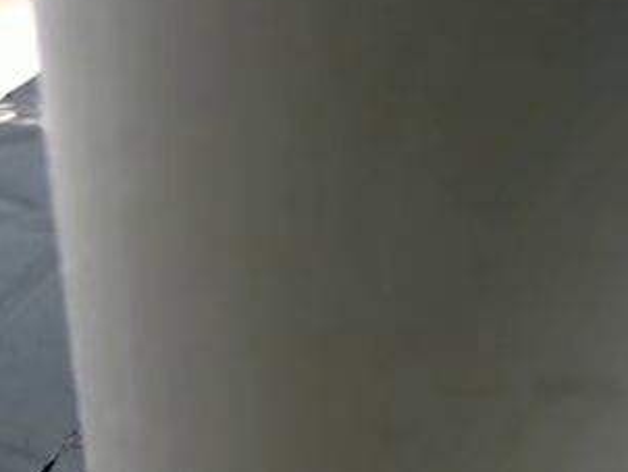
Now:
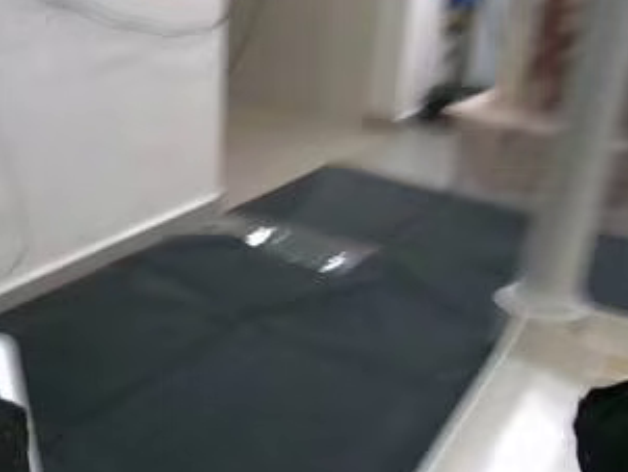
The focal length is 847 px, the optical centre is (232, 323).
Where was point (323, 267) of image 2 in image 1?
hidden
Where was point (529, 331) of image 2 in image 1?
hidden
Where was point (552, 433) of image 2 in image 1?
hidden
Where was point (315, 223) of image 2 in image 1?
hidden
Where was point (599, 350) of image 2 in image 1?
hidden
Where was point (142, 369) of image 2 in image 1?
out of view
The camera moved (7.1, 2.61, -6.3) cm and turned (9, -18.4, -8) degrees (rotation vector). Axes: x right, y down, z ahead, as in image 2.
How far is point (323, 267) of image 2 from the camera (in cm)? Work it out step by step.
In image 1: hidden, so can't triangulate
Estimated depth: about 70.4 cm
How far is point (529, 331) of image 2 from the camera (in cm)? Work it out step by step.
In image 1: hidden, so can't triangulate
Estimated depth: about 53.7 cm
